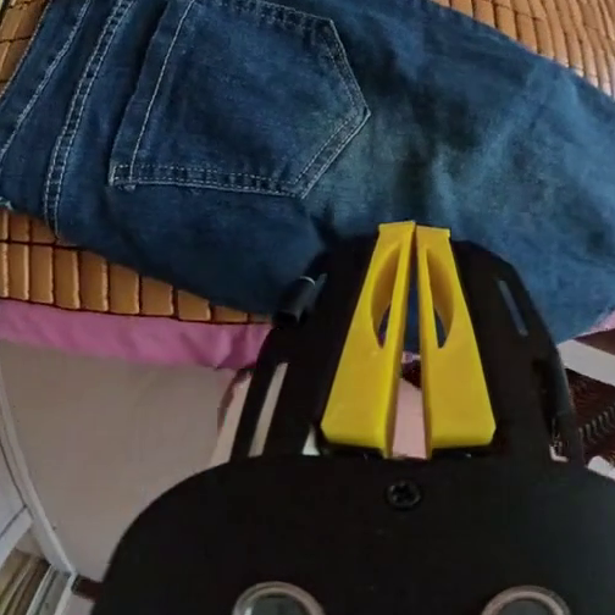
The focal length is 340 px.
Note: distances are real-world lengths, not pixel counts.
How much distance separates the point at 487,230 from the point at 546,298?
3.51 inches

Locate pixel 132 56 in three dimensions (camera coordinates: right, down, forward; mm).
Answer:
(-142, -163, 196)

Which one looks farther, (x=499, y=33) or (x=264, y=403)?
(x=499, y=33)

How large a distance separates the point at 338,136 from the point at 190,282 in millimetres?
142

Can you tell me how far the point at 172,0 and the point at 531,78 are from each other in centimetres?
30.6

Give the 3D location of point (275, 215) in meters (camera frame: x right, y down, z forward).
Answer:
(-0.022, -0.058, 0.222)

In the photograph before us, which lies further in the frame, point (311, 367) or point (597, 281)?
point (597, 281)

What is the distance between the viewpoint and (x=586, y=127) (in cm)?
21.7

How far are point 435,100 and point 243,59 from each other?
145 mm

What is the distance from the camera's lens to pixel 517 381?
65mm

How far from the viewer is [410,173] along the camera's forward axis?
0.724 ft

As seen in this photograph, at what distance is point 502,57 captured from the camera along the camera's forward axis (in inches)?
7.91

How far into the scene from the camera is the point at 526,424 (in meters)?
0.059

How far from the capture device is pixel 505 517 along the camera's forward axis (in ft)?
0.148

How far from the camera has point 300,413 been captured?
0.241ft

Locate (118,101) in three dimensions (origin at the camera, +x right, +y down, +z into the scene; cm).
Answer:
(-14.4, -13.0, 20.4)

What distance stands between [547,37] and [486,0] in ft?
0.268

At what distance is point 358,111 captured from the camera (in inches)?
8.31

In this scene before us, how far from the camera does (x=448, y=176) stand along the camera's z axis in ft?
0.722

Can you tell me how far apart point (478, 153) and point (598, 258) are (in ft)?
0.573
